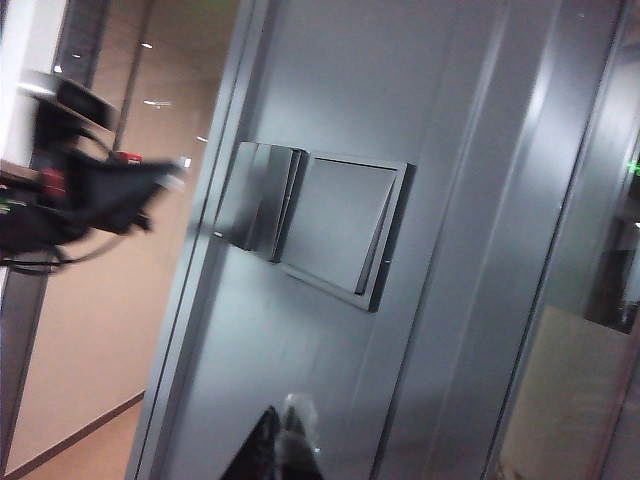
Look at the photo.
Input: How far back from the lens is the spot at (x=457, y=58)?
1. 9.4 inches
2. 15.6 inches
Output: 1. 9.4 inches
Input: How far into the scene is the spot at (x=158, y=386), counting from the camera?
1. 8.6 inches
2. 16.4 inches
Output: 2. 16.4 inches
Input: The spot at (x=436, y=341) — depth?
1. 13.4 inches
2. 8.5 inches
3. 5.4 inches
Output: 2. 8.5 inches
Input: By how much does the camera's distance to the spot at (x=179, y=177) exceed its distance to the spot at (x=306, y=176)?
1. 7.3 inches
2. 3.7 inches
3. 1.9 inches
Output: 3. 1.9 inches
Input: how far is it the spot at (x=306, y=176) to the spot at (x=436, y=341)
1. 2.9 inches
2. 5.8 inches
Output: 2. 5.8 inches
Input: Camera-to-spot at (x=377, y=329) range?
1. 19.5 inches
2. 9.6 inches
3. 2.4 inches
4. 4.8 inches
Output: 2. 9.6 inches
